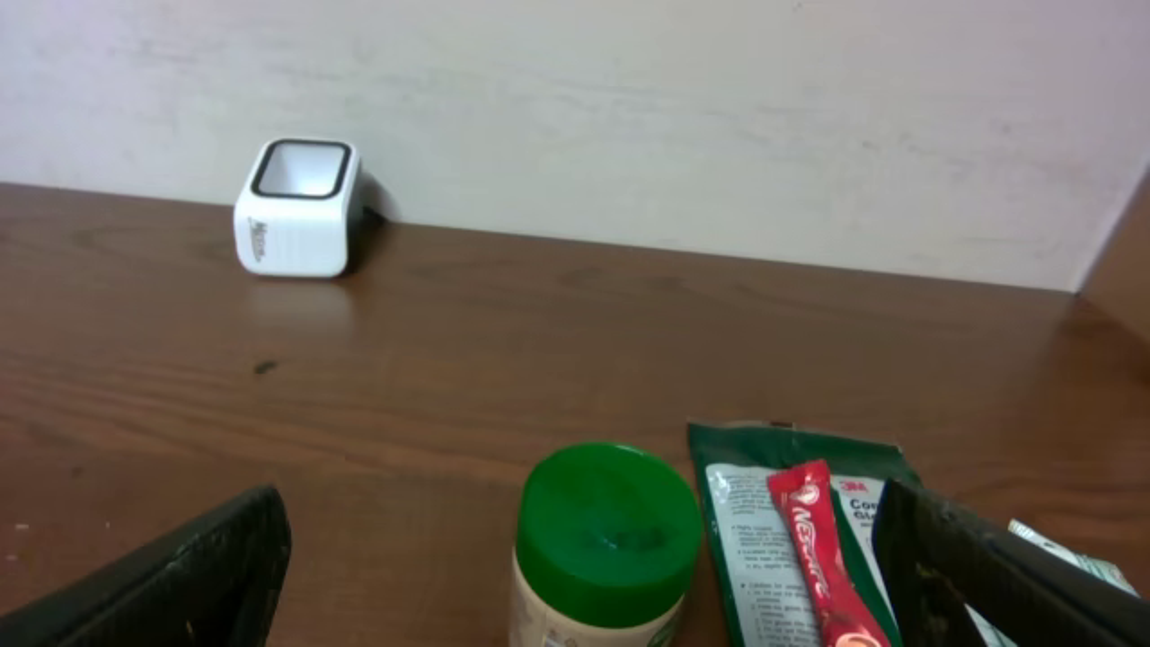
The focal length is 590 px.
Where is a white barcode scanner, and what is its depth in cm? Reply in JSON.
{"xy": [300, 205], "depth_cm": 46.6}
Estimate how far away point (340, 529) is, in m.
0.287
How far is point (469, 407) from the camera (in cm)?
37.5
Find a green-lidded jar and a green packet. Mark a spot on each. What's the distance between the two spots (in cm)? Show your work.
Green-lidded jar: at (608, 538), depth: about 19.7 cm
Green packet: at (744, 450), depth: about 35.5 cm
Offset across the image: about 9.4 cm
Depth offset = 35.5 - 19.7 = 15.8 cm
Straight-line distance = sqrt(offset across the image^2 + depth offset^2) = sqrt(9.4^2 + 15.8^2) = 18.4 cm
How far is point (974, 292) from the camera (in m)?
0.607
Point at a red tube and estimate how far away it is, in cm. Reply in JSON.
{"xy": [800, 486], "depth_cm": 30.3}
